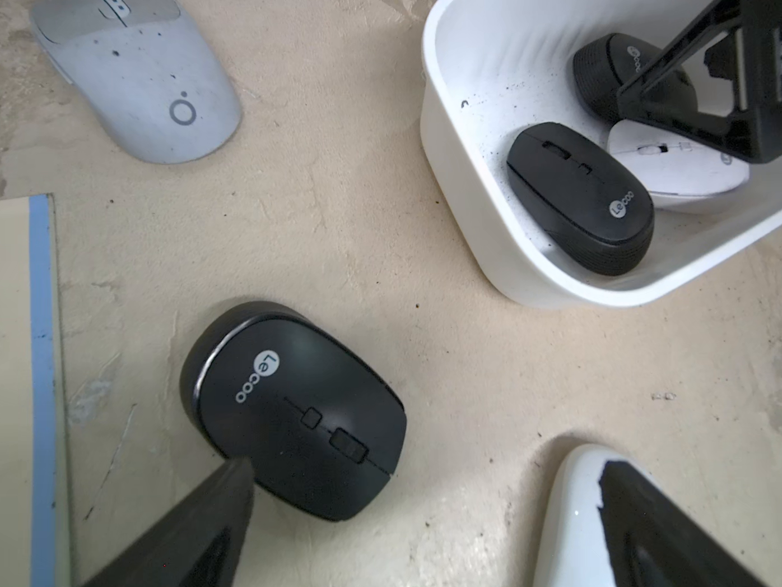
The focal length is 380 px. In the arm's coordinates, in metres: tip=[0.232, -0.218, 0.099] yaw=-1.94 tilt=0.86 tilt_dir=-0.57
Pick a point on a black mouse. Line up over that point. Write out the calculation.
Black mouse: pixel (289, 405)
Going straight down, the gripper lands at: (396, 456)
Offset right in the picture ≈ -0.042 m
Offset up in the picture ≈ 0.018 m
Picture right, in the arm's axes = (cos(yaw), sin(yaw)) = (cos(-1.94), sin(-1.94)) = (-0.361, -0.933)
Picture up, in the arm's axes = (-sin(yaw), cos(yaw)) = (0.933, -0.361)
Move = offset right × picture right + offset up × picture up = -0.042 × (-0.361, -0.933) + 0.018 × (0.933, -0.361) = (0.032, 0.033) m
New position = tip + move = (0.232, -0.218) + (0.032, 0.033) = (0.264, -0.185) m
Length of the move = √(0.032² + 0.033²) = 0.046 m
Lined up already (within 0.02 m)? 0.046 ≥ 0.02, so no
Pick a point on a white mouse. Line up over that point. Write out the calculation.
White mouse: pixel (121, 40)
Going straight down, the gripper lands at: (396, 456)
Offset right in the picture ≈ -0.126 m
Offset up in the picture ≈ 0.156 m
Picture right, in the arm's axes = (cos(yaw), sin(yaw)) = (cos(-1.94), sin(-1.94)) = (-0.361, -0.933)
Picture up, in the arm's axes = (-sin(yaw), cos(yaw)) = (0.933, -0.361)
Move = offset right × picture right + offset up × picture up = -0.126 × (-0.361, -0.933) + 0.156 × (0.933, -0.361) = (0.191, 0.061) m
New position = tip + move = (0.232, -0.218) + (0.191, 0.061) = (0.423, -0.157) m
Length of the move = √(0.191² + 0.061²) = 0.201 m
Lined up already (within 0.02 m)? 0.201 ≥ 0.02, so no
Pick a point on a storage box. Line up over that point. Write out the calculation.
Storage box: pixel (510, 26)
Going straight down, the gripper lands at: (396, 456)
Offset right in the picture ≈ 0.055 m
Offset up in the picture ≈ 0.207 m
Picture right, in the arm's axes = (cos(yaw), sin(yaw)) = (cos(-1.94), sin(-1.94)) = (-0.361, -0.933)
Picture up, in the arm's axes = (-sin(yaw), cos(yaw)) = (0.933, -0.361)
Move = offset right × picture right + offset up × picture up = 0.055 × (-0.361, -0.933) + 0.207 × (0.933, -0.361) = (0.173, -0.126) m
New position = tip + move = (0.232, -0.218) + (0.173, -0.126) = (0.405, -0.344) m
Length of the move = √(0.173² + (-0.126)²) = 0.214 m
Lined up already (within 0.02 m)? 0.214 ≥ 0.02, so no
